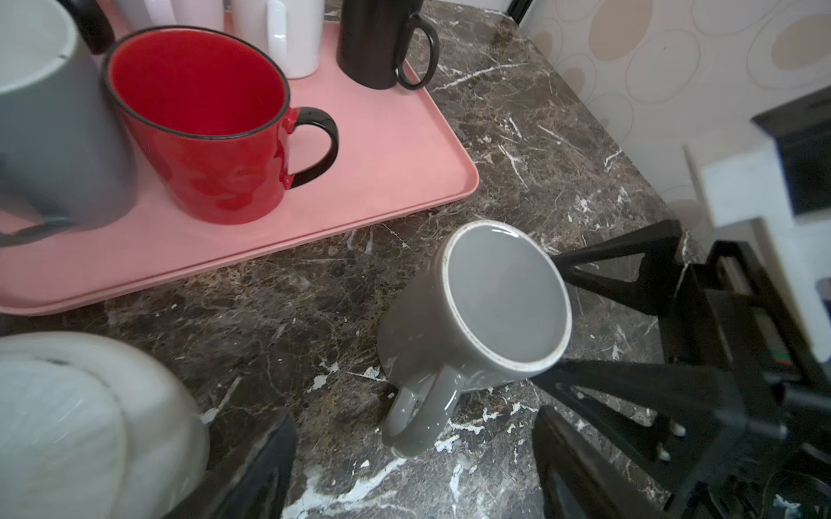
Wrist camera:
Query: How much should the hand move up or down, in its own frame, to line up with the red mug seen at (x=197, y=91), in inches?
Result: The up/down offset of the red mug seen at (x=197, y=91) from the tool axis, in the tool frame, is 3.7 in up.
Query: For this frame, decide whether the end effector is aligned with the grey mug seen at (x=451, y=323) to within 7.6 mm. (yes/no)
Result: no
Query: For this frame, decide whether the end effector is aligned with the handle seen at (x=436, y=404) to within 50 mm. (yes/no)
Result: yes
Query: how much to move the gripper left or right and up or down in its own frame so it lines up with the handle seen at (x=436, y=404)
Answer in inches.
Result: To line the gripper up with the handle seen at (x=436, y=404) in its own frame, it should move 0.4 in right and 1.1 in down.
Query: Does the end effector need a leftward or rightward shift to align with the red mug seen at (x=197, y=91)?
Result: From what I can see, left.
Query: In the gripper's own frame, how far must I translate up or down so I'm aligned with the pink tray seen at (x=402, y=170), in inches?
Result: The gripper's vertical error to the pink tray seen at (x=402, y=170), expressed in its own frame, is 1.1 in up.
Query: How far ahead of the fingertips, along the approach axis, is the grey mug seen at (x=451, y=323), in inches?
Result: About 1.5 in, forward only.
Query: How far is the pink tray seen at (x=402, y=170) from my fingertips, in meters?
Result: The fingertips are 0.256 m from the pink tray seen at (x=402, y=170).
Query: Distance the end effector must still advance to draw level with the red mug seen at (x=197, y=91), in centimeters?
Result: Approx. 16.1 cm.
